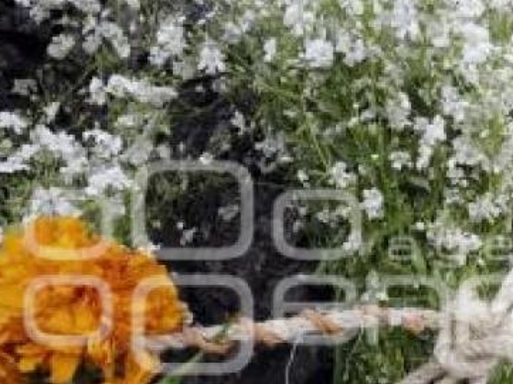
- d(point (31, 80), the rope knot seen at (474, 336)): 0.32 m
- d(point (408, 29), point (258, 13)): 0.09 m
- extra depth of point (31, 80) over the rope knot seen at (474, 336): 0.13 m
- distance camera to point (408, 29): 0.81 m
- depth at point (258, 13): 0.86 m
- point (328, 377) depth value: 0.87 m
